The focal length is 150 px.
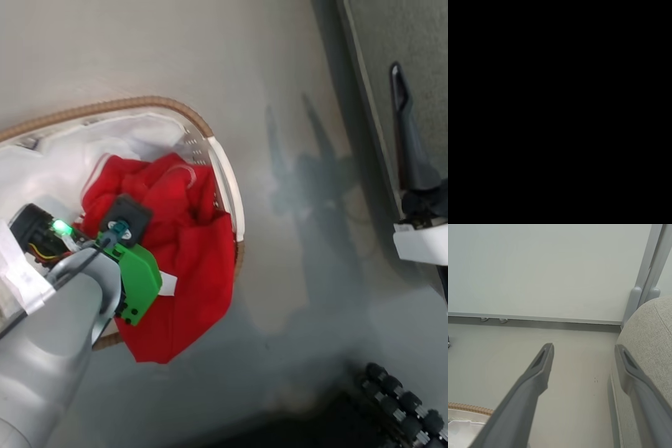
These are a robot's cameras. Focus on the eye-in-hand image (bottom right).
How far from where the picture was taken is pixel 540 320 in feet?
2.232

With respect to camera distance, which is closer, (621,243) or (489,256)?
(621,243)

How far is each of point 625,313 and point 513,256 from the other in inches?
17.97

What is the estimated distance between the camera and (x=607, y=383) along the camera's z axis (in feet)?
1.668

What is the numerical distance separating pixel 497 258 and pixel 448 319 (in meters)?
0.470

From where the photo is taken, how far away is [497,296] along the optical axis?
629 millimetres

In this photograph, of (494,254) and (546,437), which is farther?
(494,254)

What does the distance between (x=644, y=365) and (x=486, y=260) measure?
579 mm

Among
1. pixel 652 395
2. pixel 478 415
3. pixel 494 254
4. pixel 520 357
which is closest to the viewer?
pixel 652 395

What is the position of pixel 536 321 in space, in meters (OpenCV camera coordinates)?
(-0.113, -0.069, 0.768)

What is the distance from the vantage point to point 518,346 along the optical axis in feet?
2.142

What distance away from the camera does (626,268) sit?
490 mm

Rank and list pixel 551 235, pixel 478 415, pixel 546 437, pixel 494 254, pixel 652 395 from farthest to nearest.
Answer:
pixel 494 254 → pixel 551 235 → pixel 546 437 → pixel 478 415 → pixel 652 395

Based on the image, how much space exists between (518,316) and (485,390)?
0.314 m

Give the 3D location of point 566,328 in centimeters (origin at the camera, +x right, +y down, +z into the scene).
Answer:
(3.4, -3.4, 72.3)

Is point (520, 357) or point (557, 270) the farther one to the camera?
point (520, 357)

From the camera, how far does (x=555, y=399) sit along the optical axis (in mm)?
481

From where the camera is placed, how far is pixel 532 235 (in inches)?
18.50

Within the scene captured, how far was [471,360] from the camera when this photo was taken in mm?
612

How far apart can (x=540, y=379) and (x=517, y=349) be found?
57.9cm

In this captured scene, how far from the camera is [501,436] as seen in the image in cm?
5.7

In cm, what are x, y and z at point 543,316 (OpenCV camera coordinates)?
(-7.1, -8.3, 66.5)

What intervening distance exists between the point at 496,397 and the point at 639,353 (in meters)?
0.447
